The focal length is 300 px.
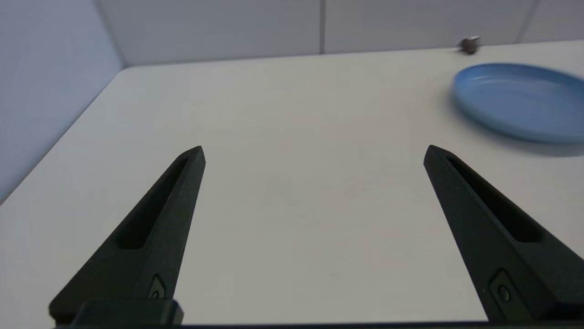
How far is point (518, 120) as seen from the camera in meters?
0.403

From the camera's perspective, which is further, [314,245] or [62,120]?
[62,120]

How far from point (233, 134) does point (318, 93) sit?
0.539 ft

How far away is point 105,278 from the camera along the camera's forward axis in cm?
6.4

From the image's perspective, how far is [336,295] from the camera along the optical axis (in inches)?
9.41

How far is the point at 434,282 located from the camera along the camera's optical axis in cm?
24.3

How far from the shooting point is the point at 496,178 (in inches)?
12.88

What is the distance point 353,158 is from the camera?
36.4 centimetres

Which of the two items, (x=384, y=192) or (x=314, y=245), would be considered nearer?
(x=314, y=245)

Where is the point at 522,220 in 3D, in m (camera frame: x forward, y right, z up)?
(0.080, 0.062, -0.014)

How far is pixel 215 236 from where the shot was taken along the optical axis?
0.288 m

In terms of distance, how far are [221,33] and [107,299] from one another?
598 mm

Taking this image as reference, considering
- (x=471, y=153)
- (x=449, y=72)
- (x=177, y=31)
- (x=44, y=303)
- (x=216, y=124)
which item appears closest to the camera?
(x=44, y=303)

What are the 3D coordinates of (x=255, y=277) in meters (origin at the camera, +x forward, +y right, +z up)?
(0.254, -0.035, -0.094)

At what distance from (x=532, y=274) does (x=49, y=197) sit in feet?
1.431

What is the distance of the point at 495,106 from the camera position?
1.414ft

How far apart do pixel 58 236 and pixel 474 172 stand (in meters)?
0.368
